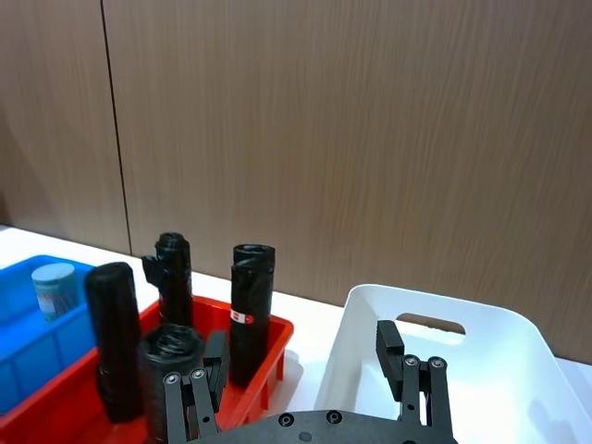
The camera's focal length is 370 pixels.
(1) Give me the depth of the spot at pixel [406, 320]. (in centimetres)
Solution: 56.6
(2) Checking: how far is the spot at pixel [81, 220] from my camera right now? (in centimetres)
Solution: 72.8
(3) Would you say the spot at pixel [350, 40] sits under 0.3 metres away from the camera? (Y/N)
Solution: N
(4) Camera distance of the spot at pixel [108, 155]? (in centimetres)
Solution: 65.1
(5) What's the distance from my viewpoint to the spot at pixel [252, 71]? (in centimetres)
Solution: 51.4
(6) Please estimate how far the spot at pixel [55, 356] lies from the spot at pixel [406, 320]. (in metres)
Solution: 0.471
